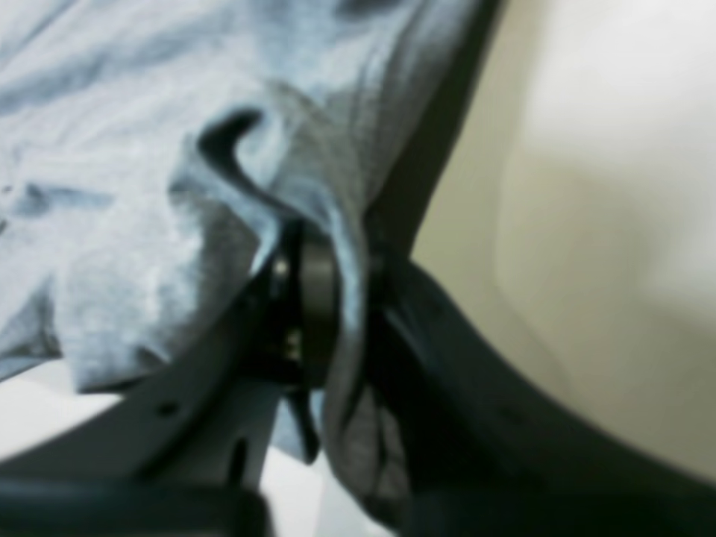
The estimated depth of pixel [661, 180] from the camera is 11.6 centimetres.
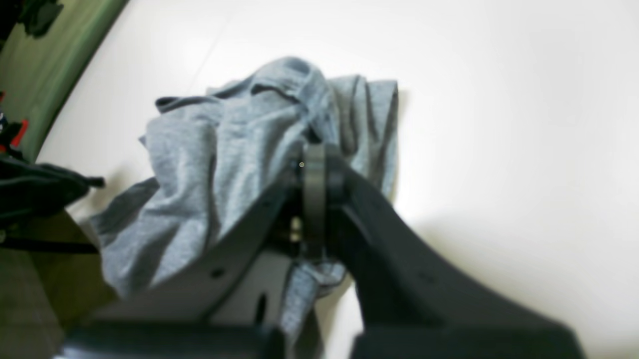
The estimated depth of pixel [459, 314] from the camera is 4.9 centimetres.
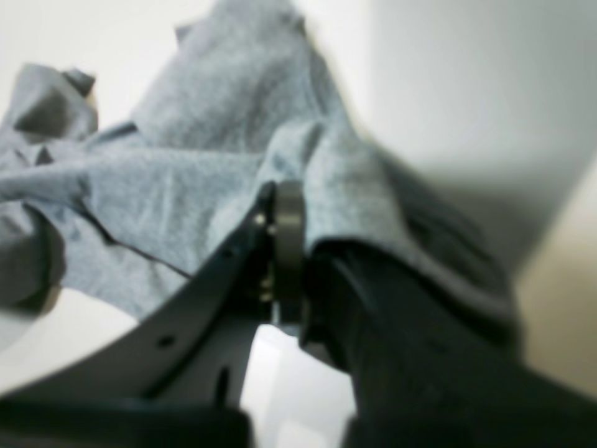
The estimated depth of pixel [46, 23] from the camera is 39.9 centimetres.
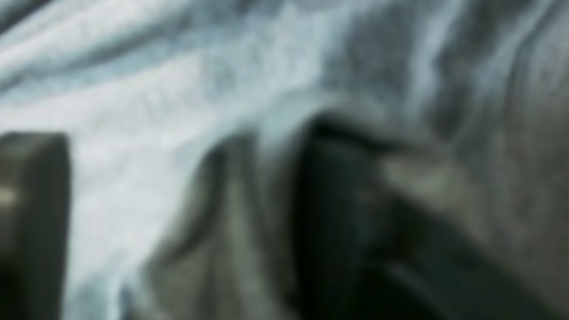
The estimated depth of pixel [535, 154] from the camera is 14.7 centimetres.
